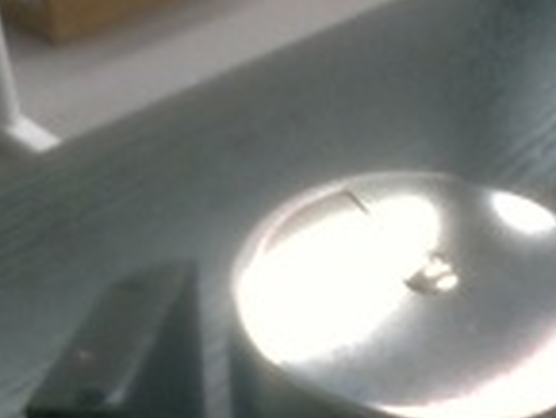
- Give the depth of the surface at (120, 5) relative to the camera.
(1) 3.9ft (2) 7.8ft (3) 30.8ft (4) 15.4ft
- (2) 7.8ft
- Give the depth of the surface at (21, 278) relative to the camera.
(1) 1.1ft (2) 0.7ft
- (2) 0.7ft
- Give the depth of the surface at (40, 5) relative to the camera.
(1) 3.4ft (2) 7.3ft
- (2) 7.3ft
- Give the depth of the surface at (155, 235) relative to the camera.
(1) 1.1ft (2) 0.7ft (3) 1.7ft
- (2) 0.7ft
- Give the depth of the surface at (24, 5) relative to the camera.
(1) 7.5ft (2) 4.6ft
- (1) 7.5ft
